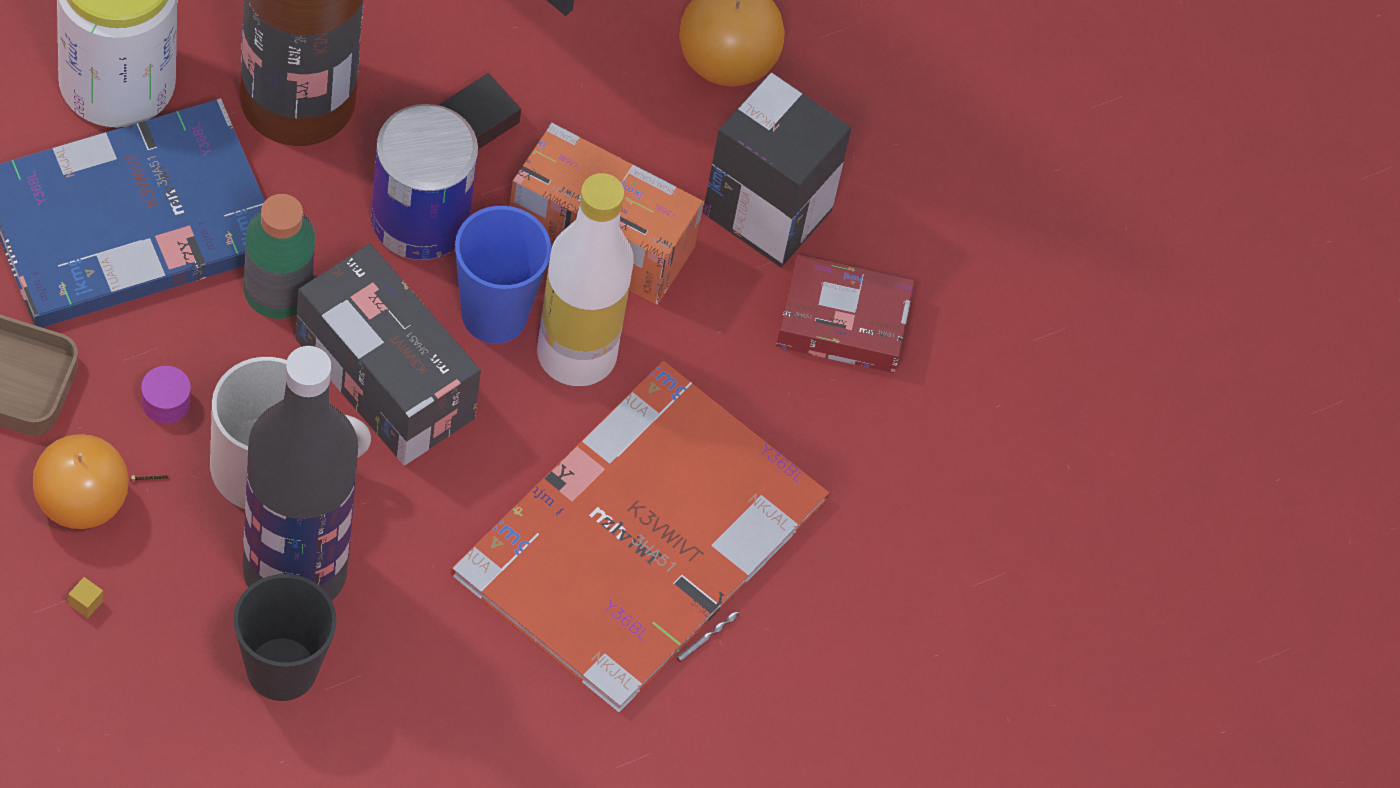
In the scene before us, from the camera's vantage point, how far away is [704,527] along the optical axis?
3763 mm

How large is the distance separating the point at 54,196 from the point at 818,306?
0.574 metres

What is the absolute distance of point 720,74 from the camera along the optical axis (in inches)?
154.29

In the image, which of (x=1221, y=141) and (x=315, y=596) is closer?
(x=315, y=596)

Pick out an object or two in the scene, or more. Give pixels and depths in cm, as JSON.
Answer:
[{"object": "bottle", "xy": [587, 288], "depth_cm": 369.9}, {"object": "cup", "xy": [284, 634], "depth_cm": 369.1}]

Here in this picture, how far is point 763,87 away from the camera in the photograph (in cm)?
381.9

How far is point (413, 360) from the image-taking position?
373.2 cm

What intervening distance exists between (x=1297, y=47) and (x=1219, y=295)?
23.9 cm

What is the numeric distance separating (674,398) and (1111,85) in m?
0.455

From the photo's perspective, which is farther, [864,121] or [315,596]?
[864,121]

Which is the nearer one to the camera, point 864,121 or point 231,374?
point 231,374

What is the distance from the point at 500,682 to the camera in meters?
3.700

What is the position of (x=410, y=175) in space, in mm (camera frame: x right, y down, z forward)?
(-211, -159, 3767)

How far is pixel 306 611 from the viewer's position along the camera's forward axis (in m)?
3.661

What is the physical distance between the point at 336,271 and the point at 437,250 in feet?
0.370

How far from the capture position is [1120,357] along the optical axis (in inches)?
152.78

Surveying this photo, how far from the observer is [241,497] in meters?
3.733

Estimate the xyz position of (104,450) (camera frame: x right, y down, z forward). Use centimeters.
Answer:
(-42.6, 4.0, 369.3)
